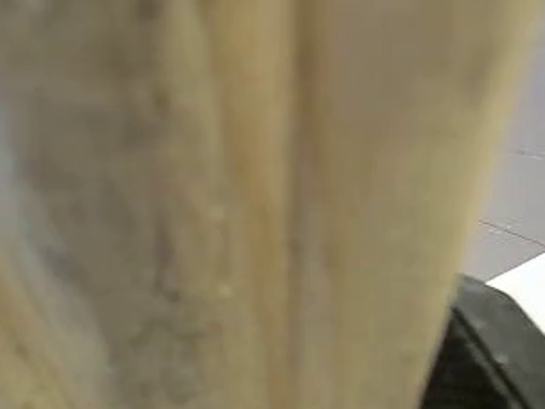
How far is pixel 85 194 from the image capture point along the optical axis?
0.059 metres

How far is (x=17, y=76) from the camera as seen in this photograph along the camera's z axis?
0.192 feet

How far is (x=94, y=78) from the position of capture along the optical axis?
0.059 meters

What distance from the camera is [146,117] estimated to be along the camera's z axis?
0.060m

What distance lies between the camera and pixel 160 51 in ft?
0.202

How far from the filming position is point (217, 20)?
65 millimetres

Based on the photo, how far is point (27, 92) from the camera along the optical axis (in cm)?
5.8

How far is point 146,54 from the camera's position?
0.061 m
